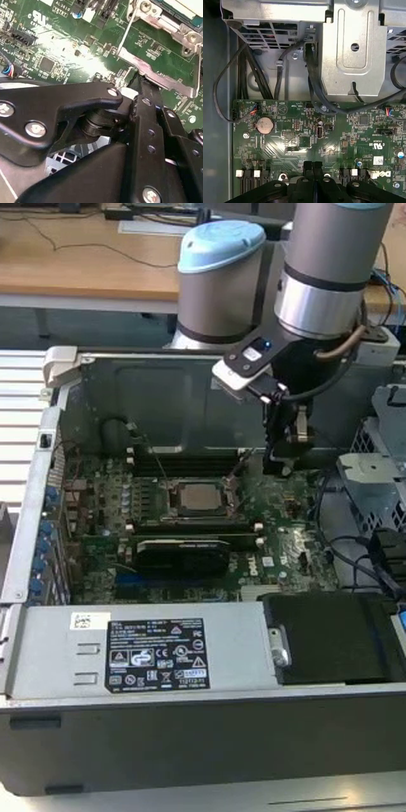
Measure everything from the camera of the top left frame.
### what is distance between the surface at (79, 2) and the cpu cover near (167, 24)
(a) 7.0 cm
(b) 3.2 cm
a

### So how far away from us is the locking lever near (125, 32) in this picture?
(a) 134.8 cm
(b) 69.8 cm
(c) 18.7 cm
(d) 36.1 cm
c

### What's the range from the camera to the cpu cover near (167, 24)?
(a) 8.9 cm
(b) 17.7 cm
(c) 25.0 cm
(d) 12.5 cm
b

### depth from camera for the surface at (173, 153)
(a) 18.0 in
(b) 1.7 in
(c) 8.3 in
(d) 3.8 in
d

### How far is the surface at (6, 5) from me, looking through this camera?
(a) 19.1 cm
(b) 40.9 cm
a

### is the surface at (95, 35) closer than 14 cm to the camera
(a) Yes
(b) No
b

